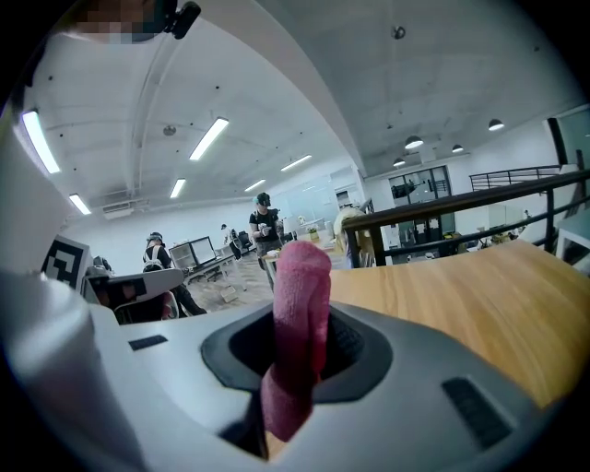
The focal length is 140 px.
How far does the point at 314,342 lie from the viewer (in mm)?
74

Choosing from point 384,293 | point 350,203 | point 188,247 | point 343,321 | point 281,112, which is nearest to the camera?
point 343,321

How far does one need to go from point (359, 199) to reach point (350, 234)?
4792 mm

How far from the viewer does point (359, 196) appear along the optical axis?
16.366 ft

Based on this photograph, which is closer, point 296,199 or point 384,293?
point 384,293

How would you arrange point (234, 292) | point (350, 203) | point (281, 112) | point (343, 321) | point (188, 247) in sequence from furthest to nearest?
point (350, 203)
point (281, 112)
point (234, 292)
point (188, 247)
point (343, 321)

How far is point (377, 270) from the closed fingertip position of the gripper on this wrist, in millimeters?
669

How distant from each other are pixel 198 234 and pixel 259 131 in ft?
13.054

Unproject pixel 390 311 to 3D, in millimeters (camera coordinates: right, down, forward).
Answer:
(290, 259, 362)

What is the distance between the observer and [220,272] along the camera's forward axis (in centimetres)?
394.0

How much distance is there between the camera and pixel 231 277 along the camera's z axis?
3464 mm

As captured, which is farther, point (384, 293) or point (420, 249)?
point (420, 249)

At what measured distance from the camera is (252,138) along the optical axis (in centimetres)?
348.1

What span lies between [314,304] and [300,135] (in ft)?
16.691

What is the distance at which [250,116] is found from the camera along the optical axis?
2.616 m

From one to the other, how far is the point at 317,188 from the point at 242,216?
11.206ft

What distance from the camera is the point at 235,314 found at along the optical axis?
69 mm

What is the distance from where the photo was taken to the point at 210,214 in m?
4.778

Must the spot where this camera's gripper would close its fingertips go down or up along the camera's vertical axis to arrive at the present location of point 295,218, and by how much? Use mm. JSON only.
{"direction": "up", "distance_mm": 204}

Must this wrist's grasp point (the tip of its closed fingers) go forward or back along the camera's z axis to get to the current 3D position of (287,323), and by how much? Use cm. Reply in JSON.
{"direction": "back", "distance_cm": 3.1}

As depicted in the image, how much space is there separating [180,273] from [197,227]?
546.2 centimetres

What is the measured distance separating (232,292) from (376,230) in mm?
2535

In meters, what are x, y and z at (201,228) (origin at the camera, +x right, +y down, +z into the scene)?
(-3.607, -0.089, 4.440)

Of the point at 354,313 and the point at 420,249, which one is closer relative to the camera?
the point at 354,313

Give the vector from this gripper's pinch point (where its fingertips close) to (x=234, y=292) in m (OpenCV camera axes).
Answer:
(-1.201, 1.096, 2.185)

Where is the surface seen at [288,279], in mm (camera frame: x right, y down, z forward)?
(-7, 30, 81)

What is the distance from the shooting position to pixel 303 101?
8.535ft
